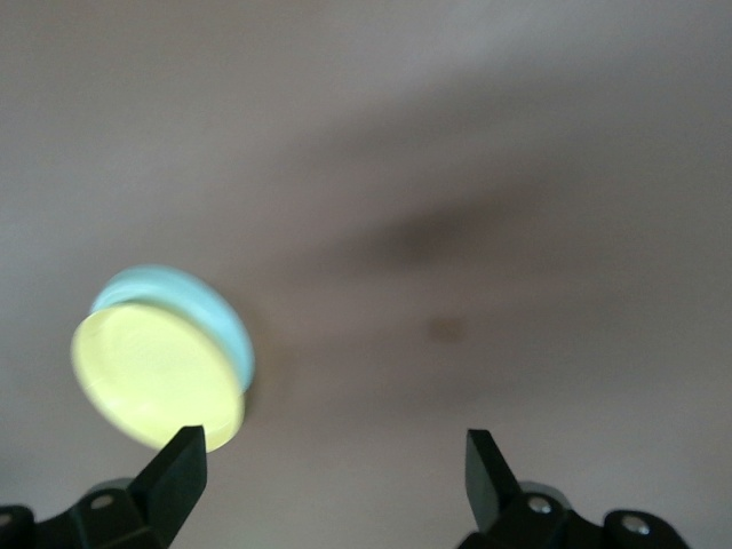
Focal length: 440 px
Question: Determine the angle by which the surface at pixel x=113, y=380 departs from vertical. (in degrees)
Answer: 65

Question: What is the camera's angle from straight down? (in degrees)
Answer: 29

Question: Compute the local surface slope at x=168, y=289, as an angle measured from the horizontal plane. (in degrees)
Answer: 33

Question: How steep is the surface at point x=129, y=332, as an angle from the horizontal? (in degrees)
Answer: 7

